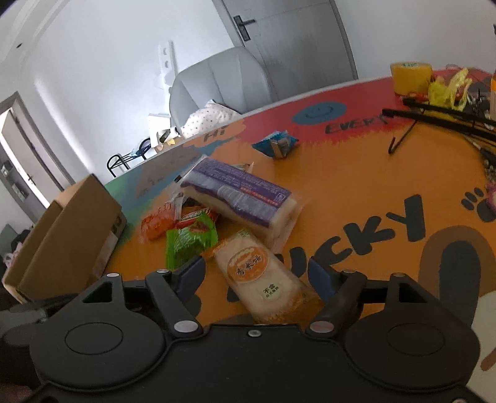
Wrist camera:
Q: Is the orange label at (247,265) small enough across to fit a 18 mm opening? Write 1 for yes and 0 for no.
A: 0
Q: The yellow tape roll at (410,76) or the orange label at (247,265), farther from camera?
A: The yellow tape roll
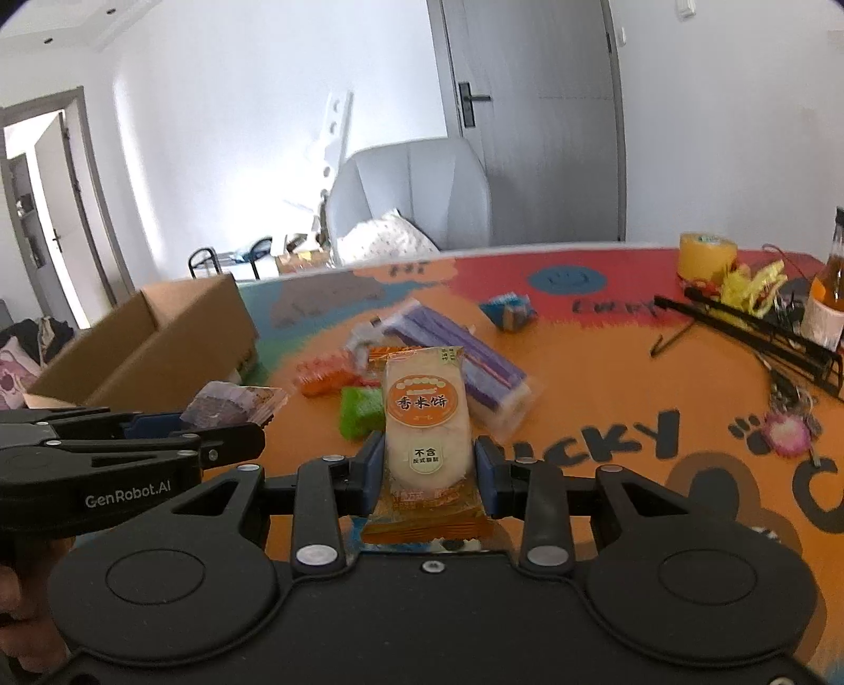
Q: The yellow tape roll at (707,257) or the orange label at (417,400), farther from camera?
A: The yellow tape roll
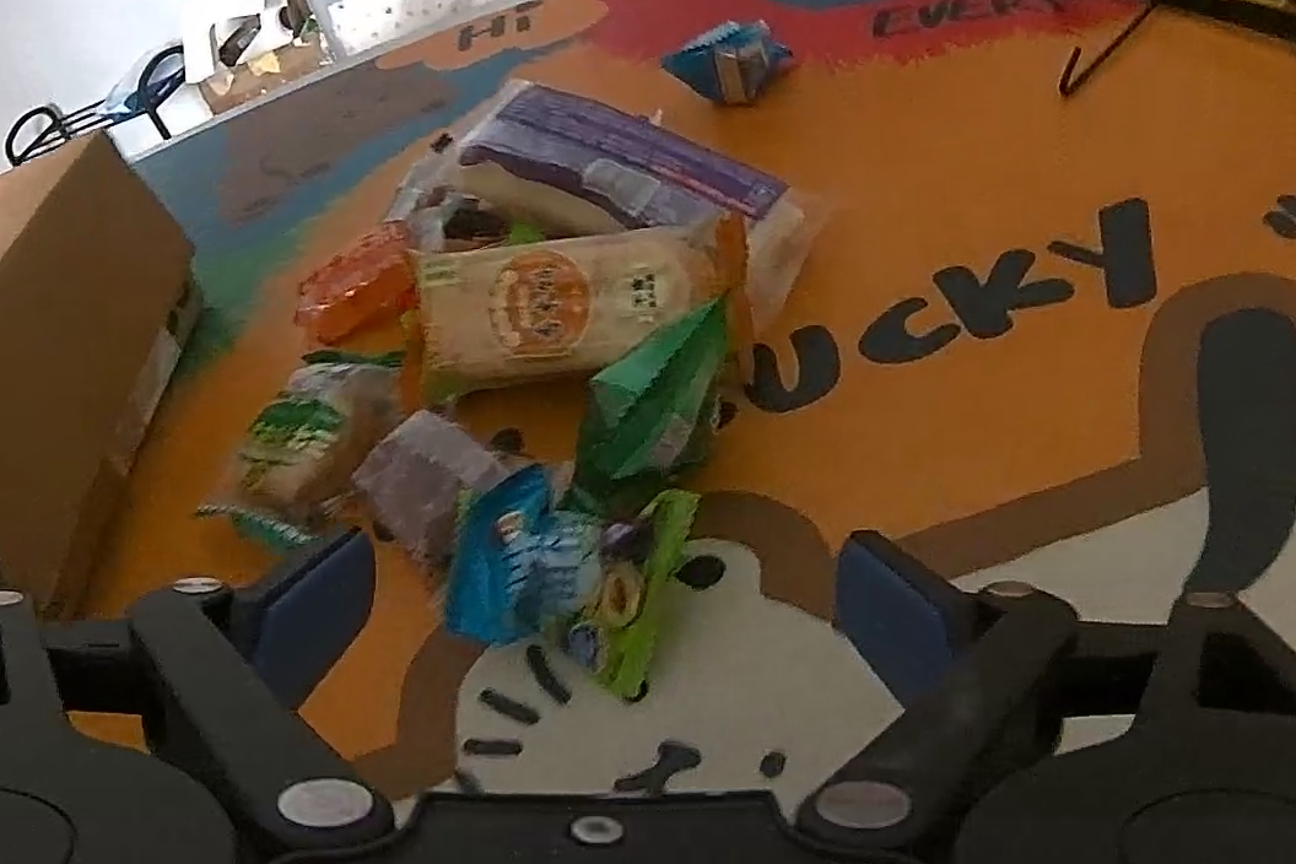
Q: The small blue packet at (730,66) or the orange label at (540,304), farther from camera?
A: The small blue packet
